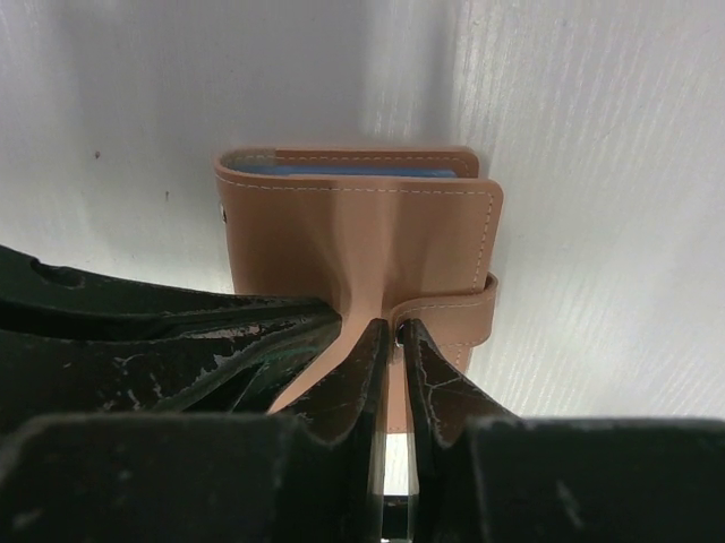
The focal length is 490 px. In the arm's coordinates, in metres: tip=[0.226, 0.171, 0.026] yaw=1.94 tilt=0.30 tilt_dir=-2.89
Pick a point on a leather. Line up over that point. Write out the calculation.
Leather: pixel (373, 242)
Spot straight below the gripper: (392, 284)
Gap right in the picture ≈ -0.006 m
Gap up in the picture ≈ 0.028 m
Picture right, in the arm's axes = (cos(yaw), sin(yaw)) = (cos(1.94), sin(1.94)) = (-0.361, 0.933)
Picture up, in the arm's axes = (-sin(yaw), cos(yaw)) = (-0.933, -0.361)
Move = gap right · picture right + gap up · picture up = -0.006 · (-0.361, 0.933) + 0.028 · (-0.933, -0.361) = (-0.024, -0.016) m
Target = tip + move = (0.226, 0.171) + (-0.024, -0.016) = (0.202, 0.155) m
Length of the move = √((-0.024)² + (-0.016)²) = 0.029 m
Lined up to begin with (within 0.02 m)? 0.029 ≥ 0.02, so no
